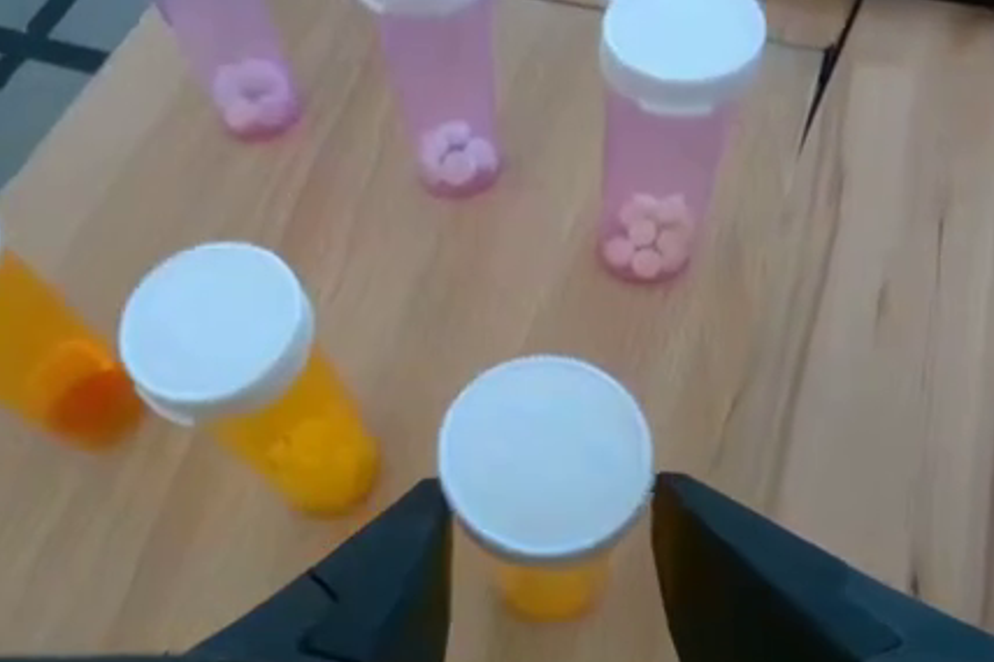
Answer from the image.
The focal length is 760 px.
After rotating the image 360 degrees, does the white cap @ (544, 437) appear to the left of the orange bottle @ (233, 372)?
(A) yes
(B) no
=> (B)
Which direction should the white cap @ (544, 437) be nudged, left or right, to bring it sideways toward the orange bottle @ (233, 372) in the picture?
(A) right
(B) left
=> (B)
